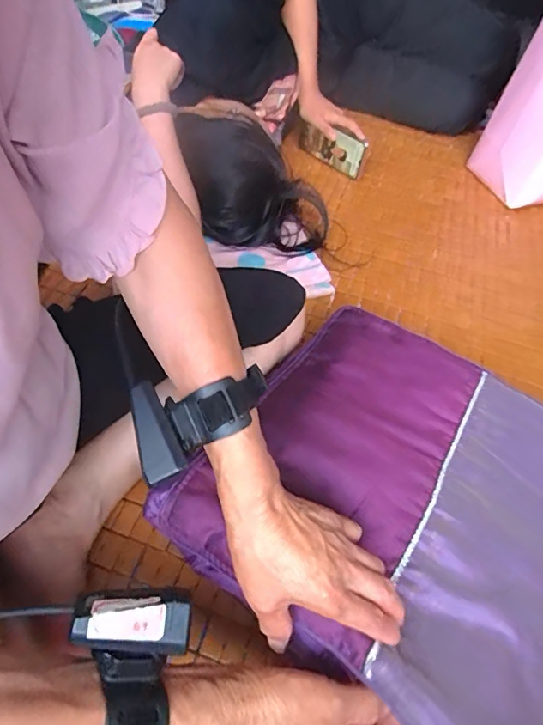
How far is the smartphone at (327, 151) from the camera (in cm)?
93.9
